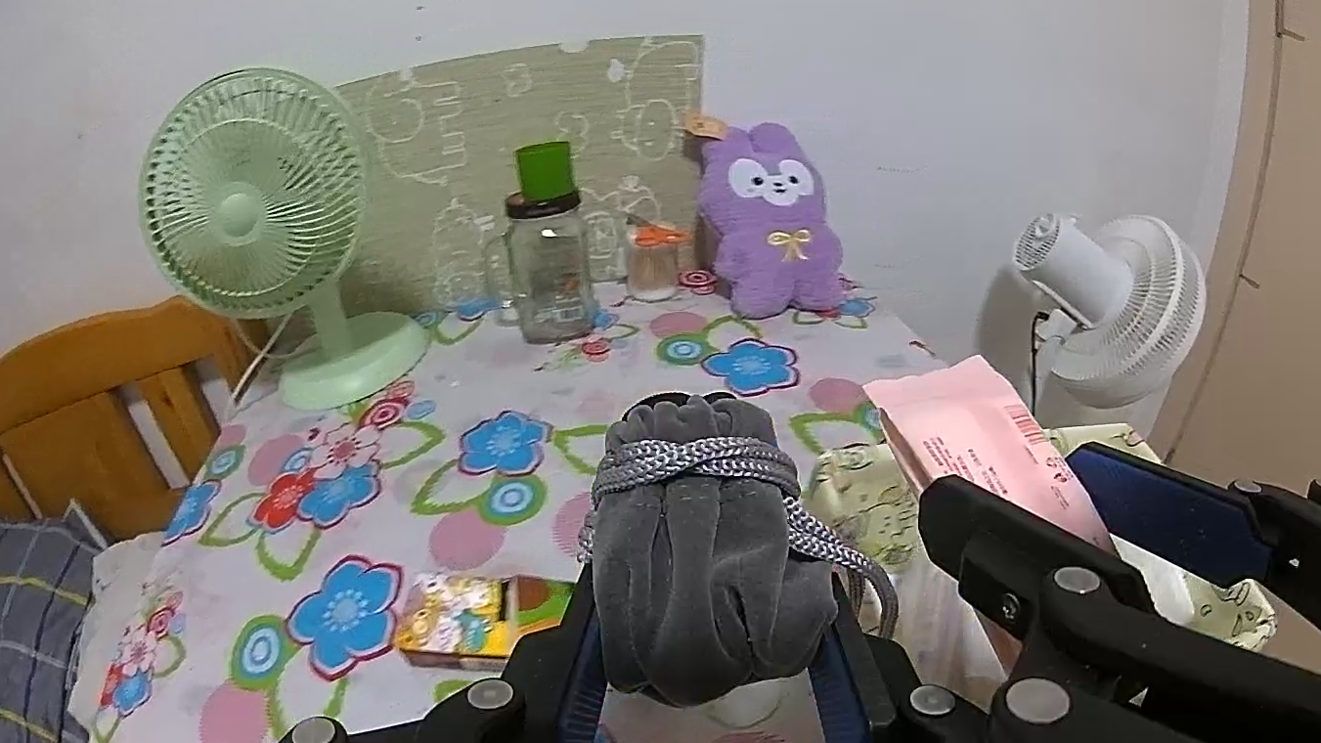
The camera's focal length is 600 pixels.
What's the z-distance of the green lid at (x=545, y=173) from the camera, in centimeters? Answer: Approximately 47.9 centimeters.
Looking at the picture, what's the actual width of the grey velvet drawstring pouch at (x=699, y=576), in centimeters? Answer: About 4.6 centimeters, judging by the image.
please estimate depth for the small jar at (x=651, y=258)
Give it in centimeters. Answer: 59.6 centimeters from the camera.
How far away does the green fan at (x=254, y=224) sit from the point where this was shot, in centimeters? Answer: About 33.9 centimeters.
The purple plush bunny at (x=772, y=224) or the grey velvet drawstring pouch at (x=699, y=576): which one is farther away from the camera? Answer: The purple plush bunny is deeper.
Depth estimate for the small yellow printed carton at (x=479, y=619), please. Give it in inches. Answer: I'd estimate 11.1 inches.
